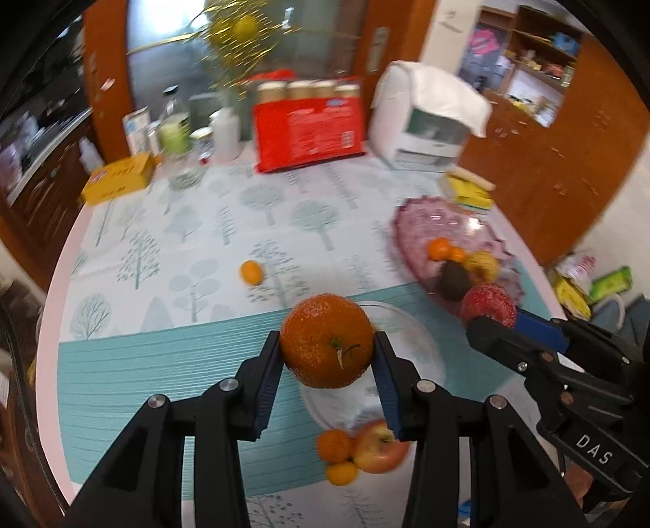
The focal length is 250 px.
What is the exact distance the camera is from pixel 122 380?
22.9 centimetres

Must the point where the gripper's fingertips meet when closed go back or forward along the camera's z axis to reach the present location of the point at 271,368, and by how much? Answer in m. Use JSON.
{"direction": "back", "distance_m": 0.039}

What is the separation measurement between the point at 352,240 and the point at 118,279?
1.353ft

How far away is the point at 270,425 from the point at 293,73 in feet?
2.137

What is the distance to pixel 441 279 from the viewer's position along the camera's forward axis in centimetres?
37.2

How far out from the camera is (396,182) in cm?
57.6

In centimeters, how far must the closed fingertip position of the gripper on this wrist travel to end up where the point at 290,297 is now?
22.2

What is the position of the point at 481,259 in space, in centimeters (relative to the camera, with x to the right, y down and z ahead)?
(26.4, -2.7, 35.9)

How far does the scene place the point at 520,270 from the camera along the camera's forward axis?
48.2 cm

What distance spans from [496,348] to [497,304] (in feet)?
0.085

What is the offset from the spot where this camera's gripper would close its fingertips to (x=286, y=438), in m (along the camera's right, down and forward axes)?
(-0.043, 0.153, 0.111)

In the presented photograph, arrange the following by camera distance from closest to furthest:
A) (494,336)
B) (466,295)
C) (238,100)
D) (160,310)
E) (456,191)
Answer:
(494,336)
(466,295)
(160,310)
(238,100)
(456,191)

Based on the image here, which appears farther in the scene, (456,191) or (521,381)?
(456,191)

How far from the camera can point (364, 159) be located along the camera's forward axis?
2.009 feet

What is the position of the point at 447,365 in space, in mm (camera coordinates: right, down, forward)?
(184, 134, 323)

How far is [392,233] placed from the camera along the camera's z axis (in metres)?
0.460

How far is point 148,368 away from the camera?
25.0 cm

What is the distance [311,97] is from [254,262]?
394mm

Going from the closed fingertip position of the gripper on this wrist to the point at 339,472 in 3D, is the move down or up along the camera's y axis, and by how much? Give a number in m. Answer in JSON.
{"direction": "down", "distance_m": 0.174}

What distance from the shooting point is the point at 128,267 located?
1.065ft

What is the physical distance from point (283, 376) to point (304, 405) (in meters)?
0.044

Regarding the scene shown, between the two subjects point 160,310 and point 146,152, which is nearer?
point 160,310

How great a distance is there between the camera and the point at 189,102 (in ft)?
1.329

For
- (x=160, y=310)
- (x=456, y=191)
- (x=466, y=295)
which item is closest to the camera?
(x=466, y=295)

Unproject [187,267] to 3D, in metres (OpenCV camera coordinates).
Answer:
(-0.210, -0.013, 0.346)

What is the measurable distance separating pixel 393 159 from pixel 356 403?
0.567 m

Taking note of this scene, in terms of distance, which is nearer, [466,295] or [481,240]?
[466,295]
